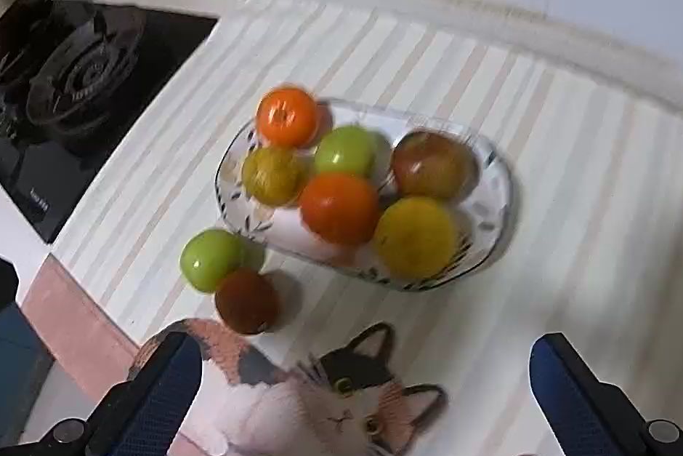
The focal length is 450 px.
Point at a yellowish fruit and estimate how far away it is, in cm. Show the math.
Pixel: (417, 236)
Endpoints: (395, 202), (438, 271)
Apparent size = sqrt((438 - 395)^2 + (271 - 202)^2) = 81 px
Real size ≈ 5.9 cm
Distance = focal length * real size / apparent size = 450 * 5.9 / 81 = 32.8 cm
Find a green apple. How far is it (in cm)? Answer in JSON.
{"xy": [211, 253], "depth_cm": 36.9}
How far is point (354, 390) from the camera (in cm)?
34.1
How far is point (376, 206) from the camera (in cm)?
35.4
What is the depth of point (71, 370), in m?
0.400
